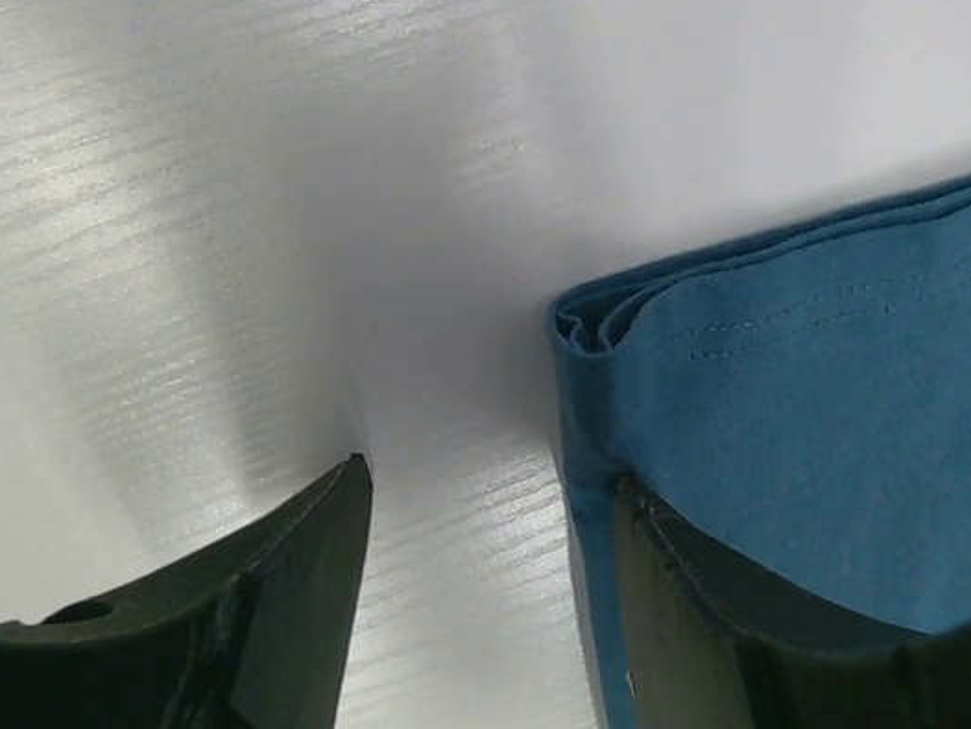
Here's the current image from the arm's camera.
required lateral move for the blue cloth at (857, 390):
right
